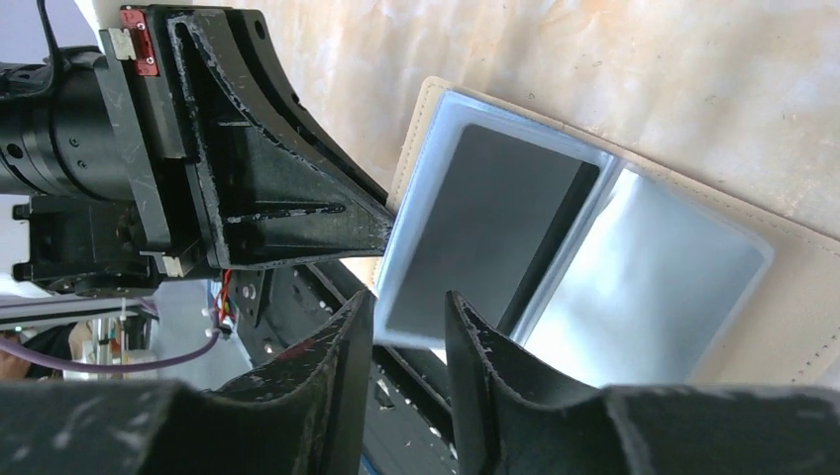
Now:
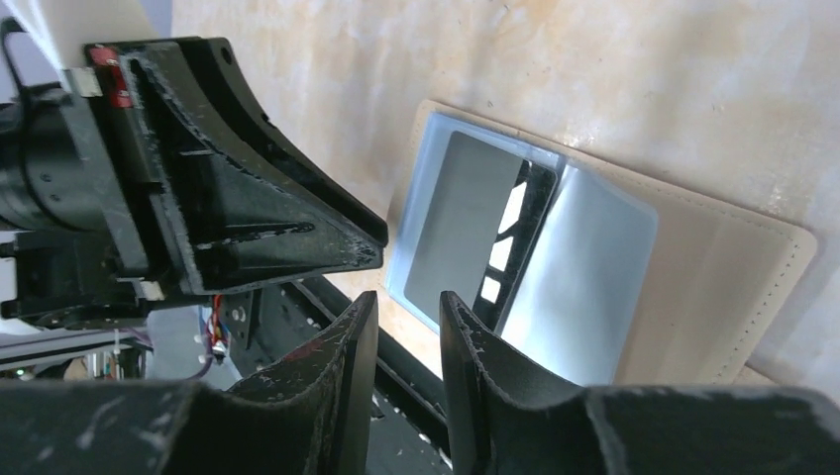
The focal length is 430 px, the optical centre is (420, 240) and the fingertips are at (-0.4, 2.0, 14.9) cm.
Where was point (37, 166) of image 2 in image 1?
[66, 130]
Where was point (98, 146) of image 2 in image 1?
[130, 113]
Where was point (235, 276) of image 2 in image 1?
[260, 253]
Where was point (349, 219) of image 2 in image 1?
[380, 203]
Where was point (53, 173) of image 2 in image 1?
[82, 138]
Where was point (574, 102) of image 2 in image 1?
[626, 100]
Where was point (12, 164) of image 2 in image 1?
[41, 127]
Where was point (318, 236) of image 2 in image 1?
[348, 218]
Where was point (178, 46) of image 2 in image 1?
[224, 13]
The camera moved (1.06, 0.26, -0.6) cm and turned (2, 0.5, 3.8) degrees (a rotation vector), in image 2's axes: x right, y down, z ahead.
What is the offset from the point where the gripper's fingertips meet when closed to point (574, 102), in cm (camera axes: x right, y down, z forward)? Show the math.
Same point in image 1: (626, 100)
Lens distortion: small
Corrected for the turn = (626, 100) rotated by (-2, -0.5, -3.8) degrees = (610, 104)
Shift in x = 610 − 574 = 36 px
Pixels from centre = 610 − 420 = 190 px
Depth = (focal length × move right − pixels from centre × move ahead) ÷ shift = (430 × 1.06 − 190 × (-0.6)) ÷ 36 = (455.8 − (-114)) ÷ 36 = 569.8 ÷ 36 = 15.8 cm
Right of the camera = (x − centre x) × depth ÷ focal length = (574 − 420) × 15.8 ÷ 430 = 5.7 cm
Down from the camera = (y − centre y) × depth ÷ focal length = (102 − 240) × 15.8 ÷ 430 = -5.1 cm
Offset = (right, down, depth) − fingertips = (5.7, -5.1, 15.8) − (-0.4, 2.0, 14.9) = (6.1, -7.1, 0.9) cm
Between the fingers? no
